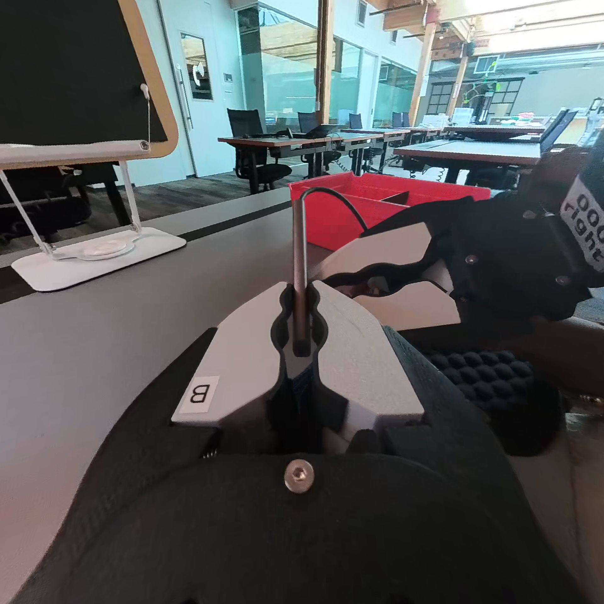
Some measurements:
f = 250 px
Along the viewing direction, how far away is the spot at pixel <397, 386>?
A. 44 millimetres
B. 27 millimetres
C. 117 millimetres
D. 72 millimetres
D
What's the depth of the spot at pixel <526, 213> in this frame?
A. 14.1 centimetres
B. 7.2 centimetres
A
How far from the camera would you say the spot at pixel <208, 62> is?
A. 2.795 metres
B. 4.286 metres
B
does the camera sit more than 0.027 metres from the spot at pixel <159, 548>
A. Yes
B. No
A
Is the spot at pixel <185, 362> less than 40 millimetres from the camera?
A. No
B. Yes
A
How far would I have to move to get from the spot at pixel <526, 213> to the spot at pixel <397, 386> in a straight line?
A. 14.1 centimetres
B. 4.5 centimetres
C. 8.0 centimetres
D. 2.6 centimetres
A
